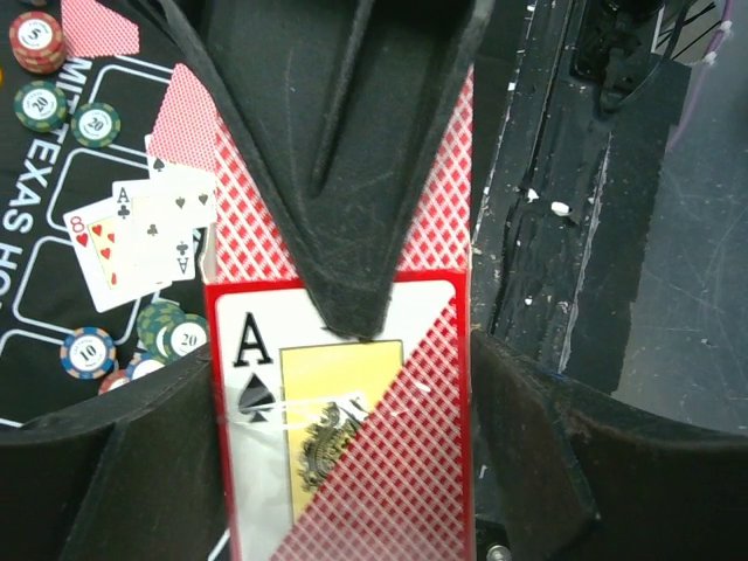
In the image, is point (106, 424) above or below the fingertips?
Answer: below
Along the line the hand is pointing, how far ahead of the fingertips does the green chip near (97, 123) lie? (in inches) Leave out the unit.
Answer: 10.5
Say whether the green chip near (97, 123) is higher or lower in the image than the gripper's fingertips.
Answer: higher
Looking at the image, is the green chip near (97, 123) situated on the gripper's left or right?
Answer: left
